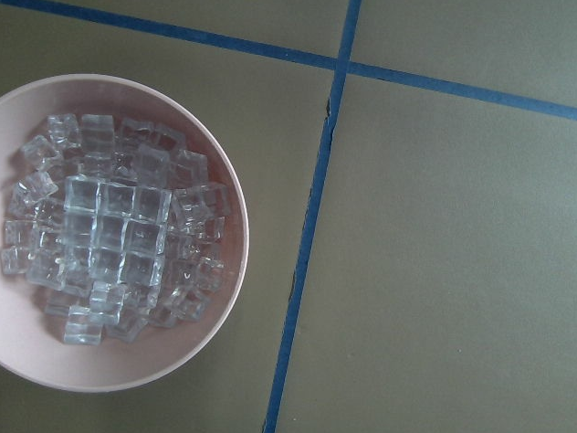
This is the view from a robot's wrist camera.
depth reading for point (76, 299): 0.318 m
camera range to point (459, 410): 0.377 m
depth to point (530, 217): 0.367 m
depth reading for point (61, 57): 0.351 m
